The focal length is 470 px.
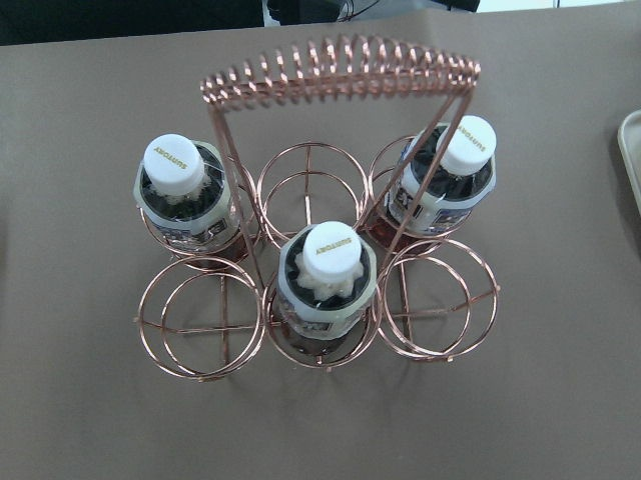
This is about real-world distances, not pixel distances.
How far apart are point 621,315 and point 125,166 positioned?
0.519 meters

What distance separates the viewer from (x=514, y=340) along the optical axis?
0.444 meters

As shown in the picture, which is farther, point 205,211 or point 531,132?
point 531,132

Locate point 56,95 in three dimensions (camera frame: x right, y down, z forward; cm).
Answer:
(-28.9, -16.1, 50.7)

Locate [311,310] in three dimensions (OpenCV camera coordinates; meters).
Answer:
(-0.006, 0.043, 0.298)

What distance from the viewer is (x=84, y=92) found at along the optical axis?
50.9 centimetres

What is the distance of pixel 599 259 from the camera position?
46.4cm

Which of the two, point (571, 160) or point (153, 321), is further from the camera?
point (571, 160)

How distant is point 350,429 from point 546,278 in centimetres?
24.0

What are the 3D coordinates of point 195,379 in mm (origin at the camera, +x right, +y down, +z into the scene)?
(-116, 127, 433)

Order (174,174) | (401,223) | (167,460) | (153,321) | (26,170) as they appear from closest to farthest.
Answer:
(174,174) < (401,223) < (167,460) < (153,321) < (26,170)

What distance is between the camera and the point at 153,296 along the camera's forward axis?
454 millimetres

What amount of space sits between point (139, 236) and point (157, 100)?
0.154 metres

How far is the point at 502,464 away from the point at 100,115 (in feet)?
1.738

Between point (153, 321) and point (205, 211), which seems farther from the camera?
point (153, 321)

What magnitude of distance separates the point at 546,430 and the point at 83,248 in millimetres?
474

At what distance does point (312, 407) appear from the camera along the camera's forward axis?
0.428m

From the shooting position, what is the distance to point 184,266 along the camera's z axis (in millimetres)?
461

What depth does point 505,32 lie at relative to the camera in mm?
529

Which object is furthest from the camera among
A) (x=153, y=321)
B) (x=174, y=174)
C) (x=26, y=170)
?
(x=26, y=170)

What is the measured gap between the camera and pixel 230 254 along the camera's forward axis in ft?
1.310

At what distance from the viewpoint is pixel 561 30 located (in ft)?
1.740

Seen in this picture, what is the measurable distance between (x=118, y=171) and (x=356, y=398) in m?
0.332
